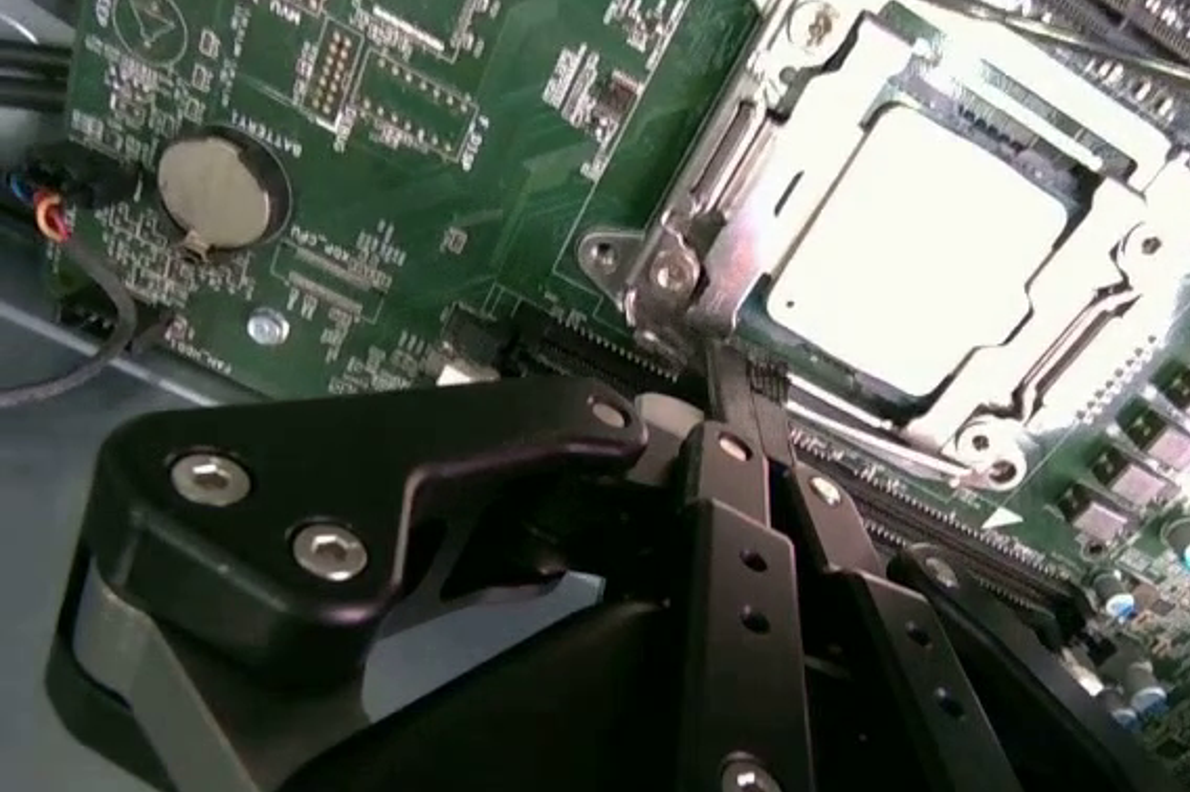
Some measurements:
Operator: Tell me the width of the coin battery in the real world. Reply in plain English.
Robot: Width-wise, the coin battery comes in at 0.022 metres.
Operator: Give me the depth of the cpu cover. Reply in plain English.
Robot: The cpu cover lies at roughly 0.141 metres from the camera.
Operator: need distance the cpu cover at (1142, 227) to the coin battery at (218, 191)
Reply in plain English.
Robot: The distance separating the cpu cover and the coin battery is roughly 0.162 metres.
